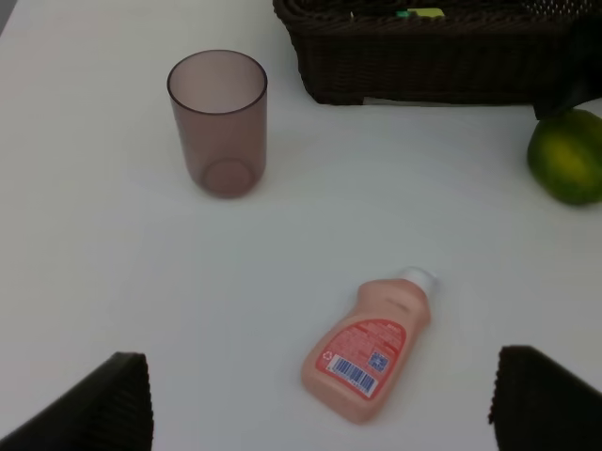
Q1. To bring the mauve cup to the green-yellow fruit near x=565, y=146, should the robot move it toward the left or the right side of the image?
A1. right

Q2. Horizontal direction for moving the dark brown basket near x=492, y=52 to the mauve cup? (left/right)
A2. left

Q3. is the dark brown basket near x=492, y=52 down or up from the green-yellow fruit near x=565, y=146 in the frame
A3. up

